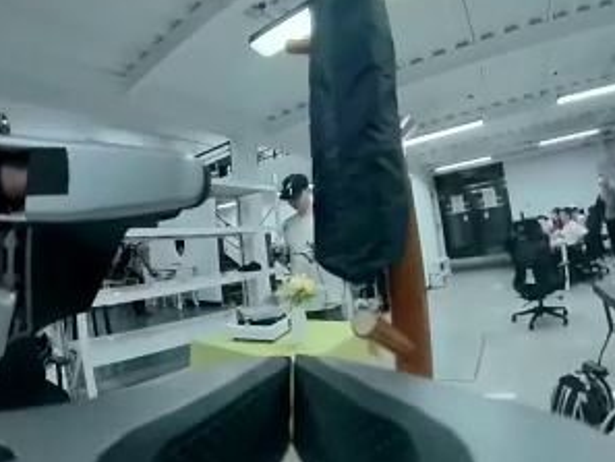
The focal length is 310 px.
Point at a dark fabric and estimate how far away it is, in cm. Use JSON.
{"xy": [363, 206], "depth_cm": 18.3}
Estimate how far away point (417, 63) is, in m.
2.779
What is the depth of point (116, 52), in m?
2.177
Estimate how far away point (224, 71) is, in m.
2.701
